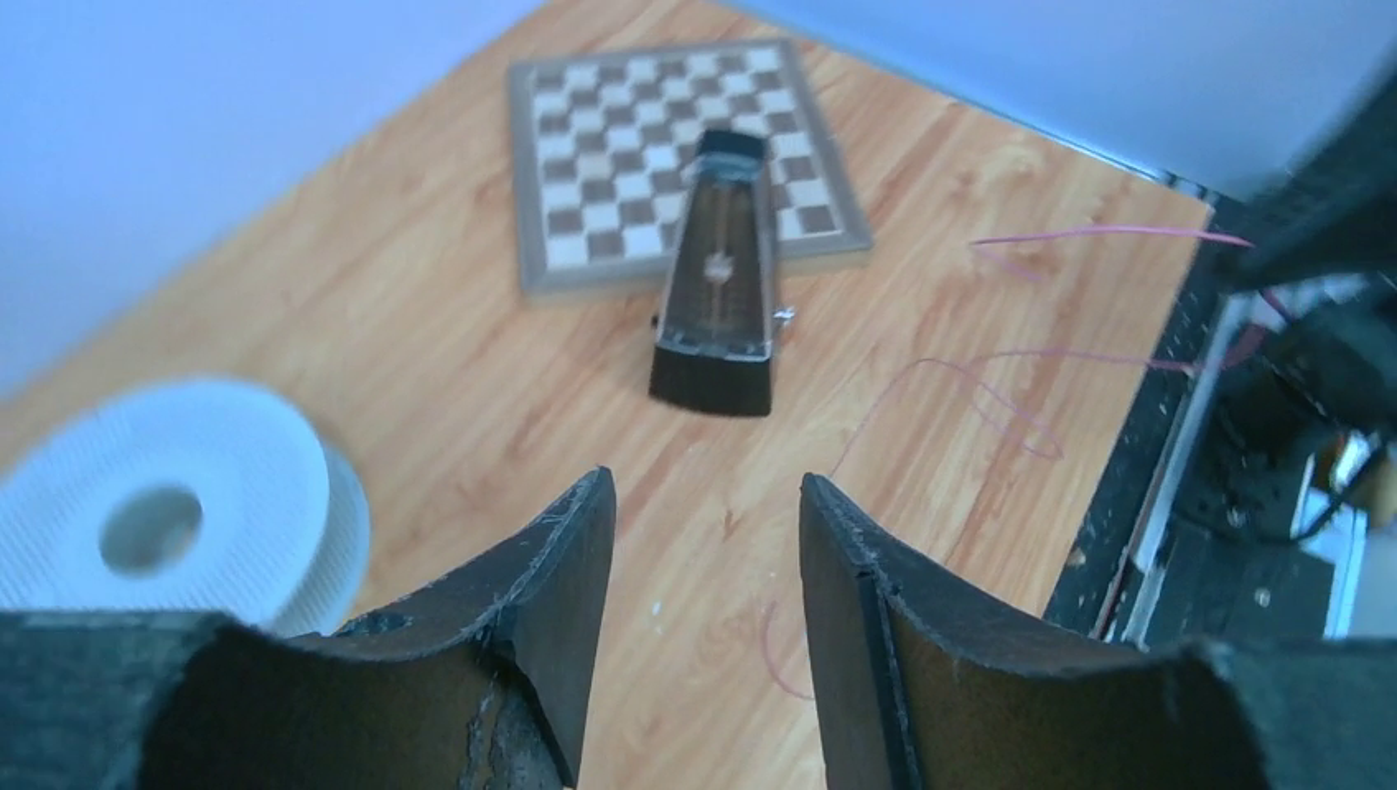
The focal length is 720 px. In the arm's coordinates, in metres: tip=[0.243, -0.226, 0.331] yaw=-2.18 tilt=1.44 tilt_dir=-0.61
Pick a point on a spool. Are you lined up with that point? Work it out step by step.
Spool: pixel (165, 511)
Going straight down, the gripper lands at: (712, 713)
Error right in the image: about -0.328 m
Error up in the image: about 0.102 m
Image right, in the arm's axes = (cos(yaw), sin(yaw)) = (cos(-2.18), sin(-2.18)) = (-0.572, -0.820)
Image up, in the arm's axes = (-sin(yaw), cos(yaw)) = (0.820, -0.572)
Move = error right * image right + error up * image up = -0.328 * (-0.572, -0.820) + 0.102 * (0.820, -0.572) = (0.271, 0.211) m
Target = tip + move = (0.243, -0.226) + (0.271, 0.211) = (0.514, -0.015) m
Length of the move = sqrt(0.271^2 + 0.211^2) = 0.343 m
Lined up (within 0.02 m)? 0.343 >= 0.02, so no
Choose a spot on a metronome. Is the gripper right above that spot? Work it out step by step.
Metronome: pixel (717, 280)
Going straight down, the gripper lands at: (712, 713)
Error right in the image: about 0.003 m
Error up in the image: about 0.224 m
Image right, in the arm's axes = (cos(yaw), sin(yaw)) = (cos(-2.18), sin(-2.18)) = (-0.572, -0.820)
Image up, in the arm's axes = (-sin(yaw), cos(yaw)) = (0.820, -0.572)
Move = error right * image right + error up * image up = 0.003 * (-0.572, -0.820) + 0.224 * (0.820, -0.572) = (0.182, -0.131) m
Target = tip + move = (0.243, -0.226) + (0.182, -0.131) = (0.425, -0.357) m
Length of the move = sqrt(0.182^2 + (-0.131)^2) = 0.224 m
Lined up (within 0.02 m)? 0.224 >= 0.02, so no
